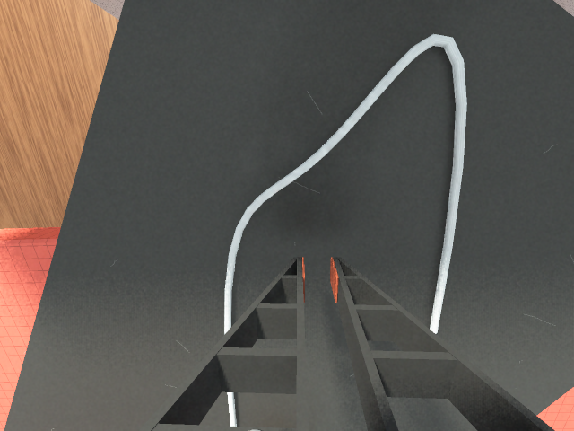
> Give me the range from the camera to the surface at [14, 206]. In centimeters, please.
82.4 cm
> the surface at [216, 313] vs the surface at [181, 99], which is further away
the surface at [216, 313]
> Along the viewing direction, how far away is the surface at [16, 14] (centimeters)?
65.5 cm
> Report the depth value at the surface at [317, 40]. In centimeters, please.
12.0 cm
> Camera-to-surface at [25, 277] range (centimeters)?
17.0 cm
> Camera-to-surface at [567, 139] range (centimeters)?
13.1 cm
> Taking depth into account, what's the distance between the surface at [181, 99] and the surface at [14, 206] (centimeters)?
110.2 cm
